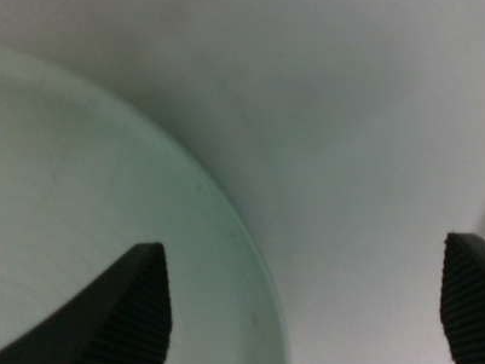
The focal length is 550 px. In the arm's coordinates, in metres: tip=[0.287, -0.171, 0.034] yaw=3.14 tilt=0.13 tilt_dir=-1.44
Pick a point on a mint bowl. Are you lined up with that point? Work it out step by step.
Mint bowl: at (34, 225)
Going straight down, the gripper lands at: (309, 217)
Error right in the picture ~ -0.090 m
Error up in the picture ~ -0.004 m
Picture right, in the arm's axes = (cos(yaw), sin(yaw)) = (cos(3.14), sin(3.14)) = (-1.000, 0.002)
Picture up, in the arm's axes = (-sin(yaw), cos(yaw)) = (-0.002, -1.000)
Move = error right * picture right + error up * picture up = -0.090 * (-1.000, 0.002) + (-0.004) * (-0.002, -1.000) = (0.090, 0.004) m
Goal = tip + move = (0.287, -0.171) + (0.090, 0.004) = (0.377, -0.167) m
Length of the move = sqrt(0.090**2 + 0.004**2) = 0.090 m
Lined up (within 0.02 m)? 0.090 >= 0.02, so no
